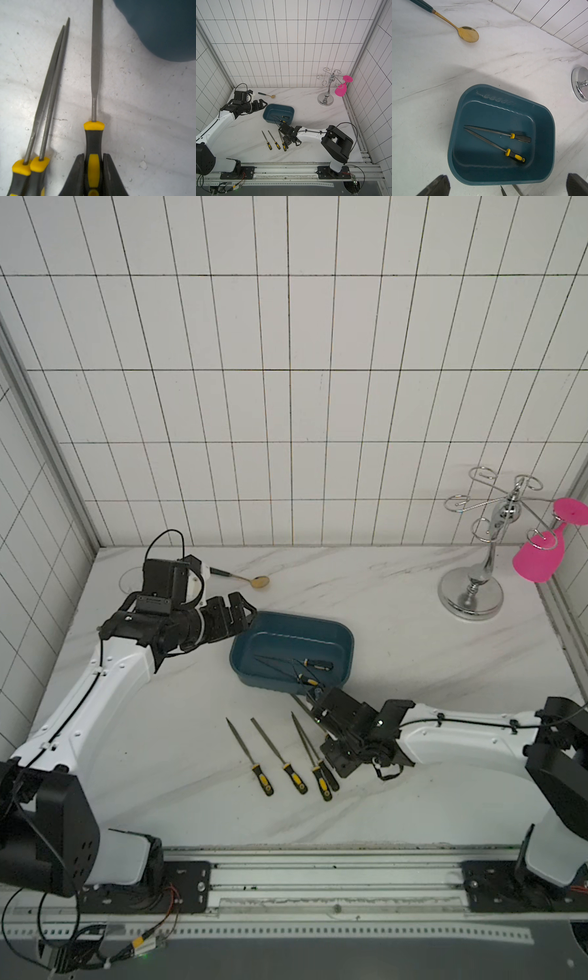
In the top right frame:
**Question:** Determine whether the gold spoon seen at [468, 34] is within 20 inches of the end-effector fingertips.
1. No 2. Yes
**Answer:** 2. Yes

